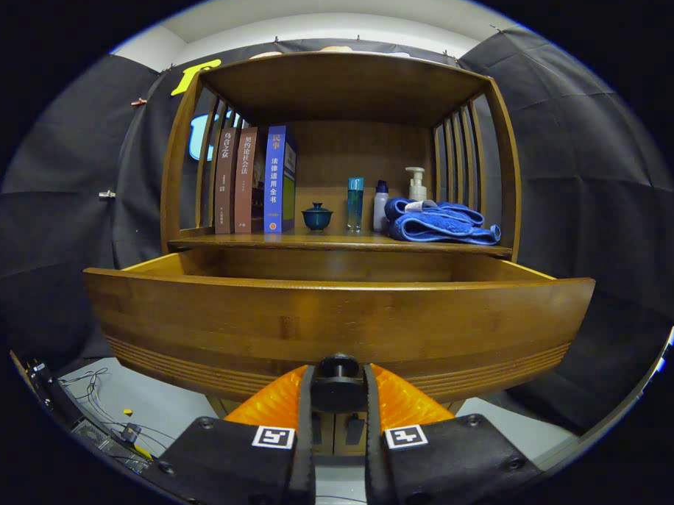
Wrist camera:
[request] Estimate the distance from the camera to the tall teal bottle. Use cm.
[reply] 57 cm.
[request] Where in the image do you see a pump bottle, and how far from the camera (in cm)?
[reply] x=416, y=183, 56 cm
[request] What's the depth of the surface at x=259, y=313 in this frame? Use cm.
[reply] 14 cm.
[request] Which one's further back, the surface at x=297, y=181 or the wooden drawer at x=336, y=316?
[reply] The surface at x=297, y=181.
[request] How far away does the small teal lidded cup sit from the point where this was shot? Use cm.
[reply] 54 cm.
